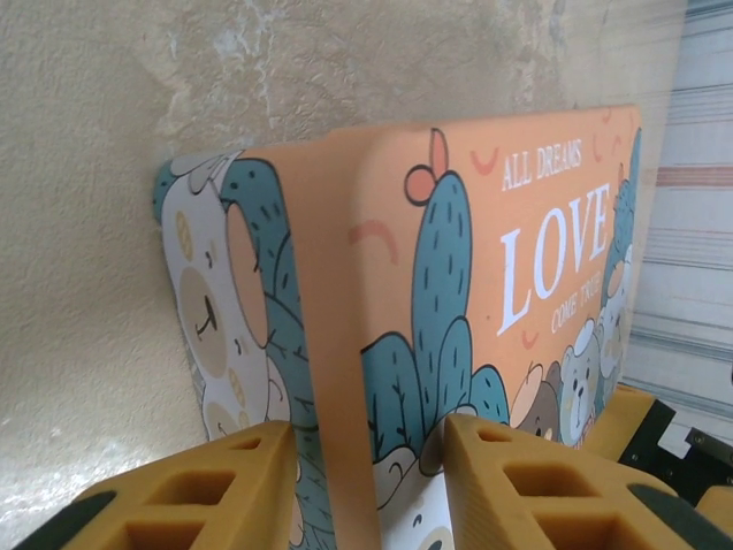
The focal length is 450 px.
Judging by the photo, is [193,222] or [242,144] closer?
[193,222]

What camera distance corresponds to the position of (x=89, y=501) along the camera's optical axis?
6.2 cm

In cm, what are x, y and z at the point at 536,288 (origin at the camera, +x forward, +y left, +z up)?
(11.8, -4.5, -0.3)

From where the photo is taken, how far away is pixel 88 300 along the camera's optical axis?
10.5 cm

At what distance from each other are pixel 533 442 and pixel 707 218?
0.670m

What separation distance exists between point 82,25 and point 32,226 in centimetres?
4.5

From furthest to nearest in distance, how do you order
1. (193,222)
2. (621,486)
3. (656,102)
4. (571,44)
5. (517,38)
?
(656,102)
(571,44)
(517,38)
(193,222)
(621,486)

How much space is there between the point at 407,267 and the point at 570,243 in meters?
0.081

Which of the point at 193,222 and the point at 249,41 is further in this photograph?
the point at 249,41

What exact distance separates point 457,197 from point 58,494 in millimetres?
115

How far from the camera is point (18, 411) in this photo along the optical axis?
98 mm

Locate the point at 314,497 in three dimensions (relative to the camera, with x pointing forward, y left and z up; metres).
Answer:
(0.092, 0.011, -0.046)

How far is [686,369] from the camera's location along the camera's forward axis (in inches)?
23.47

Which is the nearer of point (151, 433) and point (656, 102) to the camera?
point (151, 433)

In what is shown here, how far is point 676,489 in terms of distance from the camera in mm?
222

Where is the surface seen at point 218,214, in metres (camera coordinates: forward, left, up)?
(0.087, 0.029, 0.012)

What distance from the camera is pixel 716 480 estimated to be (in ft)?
0.698

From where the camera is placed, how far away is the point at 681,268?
604 millimetres

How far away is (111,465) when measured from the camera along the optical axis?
114 millimetres

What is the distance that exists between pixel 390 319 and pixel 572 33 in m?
0.314

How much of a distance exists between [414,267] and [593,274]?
10.9 centimetres

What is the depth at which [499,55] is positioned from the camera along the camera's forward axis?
23.2 cm

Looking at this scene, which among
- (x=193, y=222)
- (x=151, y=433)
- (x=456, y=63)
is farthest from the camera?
(x=456, y=63)
